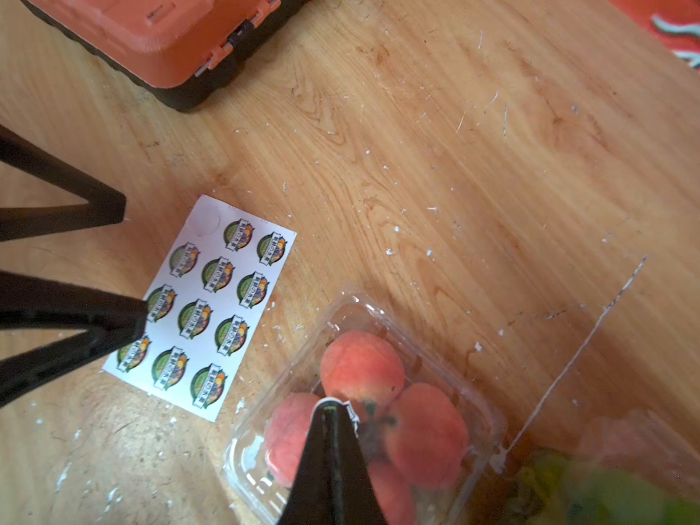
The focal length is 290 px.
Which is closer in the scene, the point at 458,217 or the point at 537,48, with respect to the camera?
the point at 458,217

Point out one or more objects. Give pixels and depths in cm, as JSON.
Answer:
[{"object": "sticker sheet", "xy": [211, 299], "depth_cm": 18.7}, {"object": "desk", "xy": [466, 182], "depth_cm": 23.2}]

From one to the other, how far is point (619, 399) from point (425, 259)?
14.1 cm

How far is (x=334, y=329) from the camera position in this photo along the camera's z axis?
0.619 feet

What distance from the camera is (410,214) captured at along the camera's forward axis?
21.9 cm

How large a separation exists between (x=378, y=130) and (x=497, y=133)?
0.325 feet

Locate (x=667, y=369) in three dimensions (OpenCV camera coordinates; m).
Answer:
(0.203, 0.064, 0.203)

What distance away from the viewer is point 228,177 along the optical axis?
21.5 centimetres

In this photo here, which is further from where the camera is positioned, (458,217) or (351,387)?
(458,217)

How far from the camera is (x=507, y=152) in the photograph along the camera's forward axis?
24.4cm

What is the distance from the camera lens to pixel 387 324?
0.193 m

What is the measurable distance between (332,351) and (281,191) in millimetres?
115

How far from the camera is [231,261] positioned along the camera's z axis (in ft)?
0.642

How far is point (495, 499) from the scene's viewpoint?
17.0cm

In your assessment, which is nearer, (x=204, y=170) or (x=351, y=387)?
(x=351, y=387)

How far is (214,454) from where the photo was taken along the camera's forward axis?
0.163 meters

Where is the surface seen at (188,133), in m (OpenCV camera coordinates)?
(-0.129, -0.095, 0.223)

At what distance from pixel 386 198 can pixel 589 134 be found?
0.612 ft
